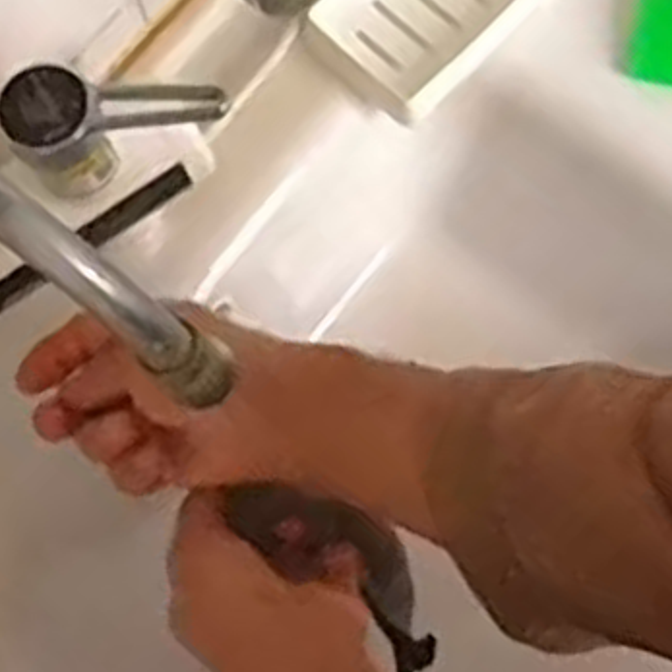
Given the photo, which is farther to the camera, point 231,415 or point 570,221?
point 570,221

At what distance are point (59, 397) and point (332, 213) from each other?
0.237 m

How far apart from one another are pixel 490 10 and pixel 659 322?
205 millimetres

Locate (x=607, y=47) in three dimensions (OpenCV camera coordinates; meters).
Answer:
(0.151, -0.161, 0.722)

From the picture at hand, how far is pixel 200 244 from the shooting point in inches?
30.40

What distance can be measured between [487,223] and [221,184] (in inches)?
6.21

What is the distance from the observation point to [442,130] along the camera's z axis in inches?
29.44

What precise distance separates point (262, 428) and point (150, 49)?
0.960 ft

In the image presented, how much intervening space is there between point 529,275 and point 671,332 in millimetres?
89

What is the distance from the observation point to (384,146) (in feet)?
2.494

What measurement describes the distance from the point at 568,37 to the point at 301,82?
151mm

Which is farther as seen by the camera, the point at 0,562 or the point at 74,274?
the point at 0,562

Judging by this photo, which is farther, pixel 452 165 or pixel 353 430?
pixel 452 165

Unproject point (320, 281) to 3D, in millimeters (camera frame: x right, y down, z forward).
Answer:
(-9, -33, 803)

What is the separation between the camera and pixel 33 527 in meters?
0.679

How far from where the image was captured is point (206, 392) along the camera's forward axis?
0.495 m

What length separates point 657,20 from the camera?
28.56 inches

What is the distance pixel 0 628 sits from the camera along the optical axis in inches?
25.91

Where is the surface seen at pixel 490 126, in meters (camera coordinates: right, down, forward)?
(0.088, -0.118, 0.737)

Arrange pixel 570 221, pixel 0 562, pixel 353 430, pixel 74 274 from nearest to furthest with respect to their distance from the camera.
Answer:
pixel 74 274 < pixel 353 430 < pixel 0 562 < pixel 570 221

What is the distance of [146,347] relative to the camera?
0.467 m

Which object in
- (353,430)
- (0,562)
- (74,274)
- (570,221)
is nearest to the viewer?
(74,274)

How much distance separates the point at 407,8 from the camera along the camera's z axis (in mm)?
730
